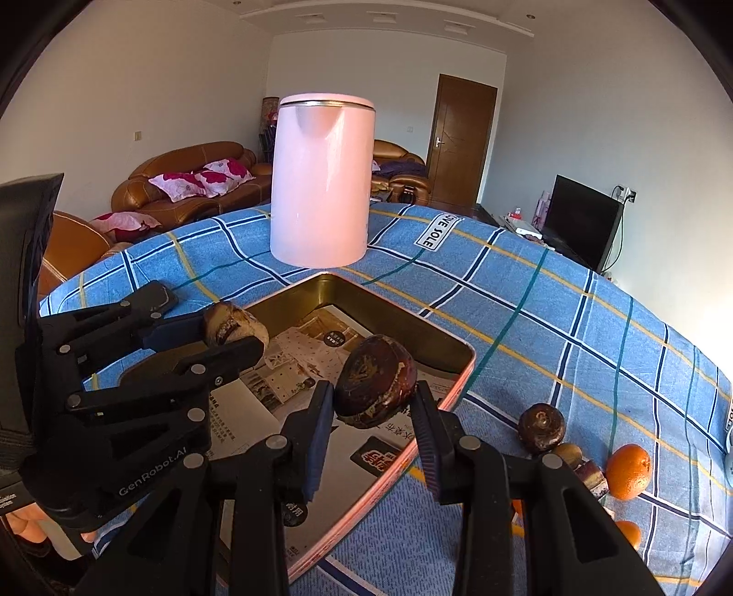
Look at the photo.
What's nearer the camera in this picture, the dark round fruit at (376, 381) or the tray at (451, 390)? The dark round fruit.
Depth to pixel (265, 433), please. Approximately 16.3 cm.
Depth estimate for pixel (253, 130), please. Approximately 318.7 cm.
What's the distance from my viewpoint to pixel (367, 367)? Approximately 11.5 cm.
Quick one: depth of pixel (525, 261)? Approximately 33.8 cm.
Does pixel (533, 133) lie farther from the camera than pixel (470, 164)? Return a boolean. False
